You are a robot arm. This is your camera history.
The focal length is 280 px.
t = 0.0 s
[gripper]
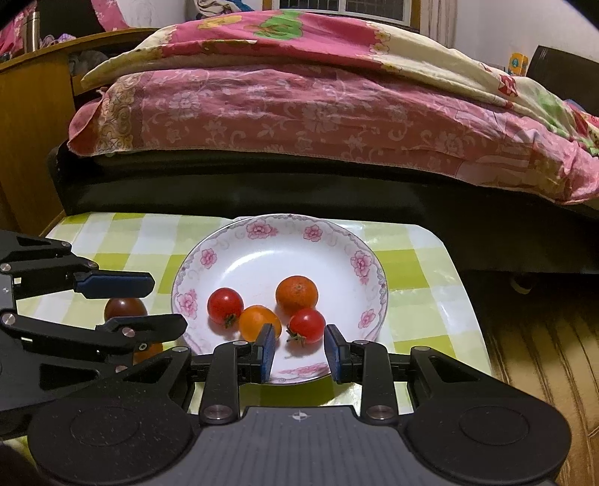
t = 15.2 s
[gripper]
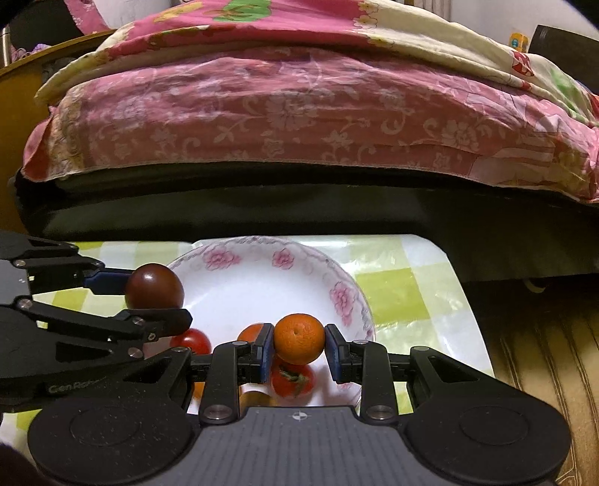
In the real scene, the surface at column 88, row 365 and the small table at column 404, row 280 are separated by 0.232 meters, point to point.
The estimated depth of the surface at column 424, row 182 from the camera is 0.246 meters.
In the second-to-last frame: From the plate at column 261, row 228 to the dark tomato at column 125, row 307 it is 0.157 meters.
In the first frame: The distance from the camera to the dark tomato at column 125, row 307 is 0.196 meters.
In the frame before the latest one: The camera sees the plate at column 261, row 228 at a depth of 0.286 meters.
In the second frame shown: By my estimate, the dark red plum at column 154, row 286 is 0.152 meters from the camera.
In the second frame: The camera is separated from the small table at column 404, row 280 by 0.231 meters.
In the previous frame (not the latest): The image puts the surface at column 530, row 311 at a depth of 0.557 meters.
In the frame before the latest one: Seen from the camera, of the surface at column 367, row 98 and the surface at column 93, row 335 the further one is the surface at column 367, row 98.
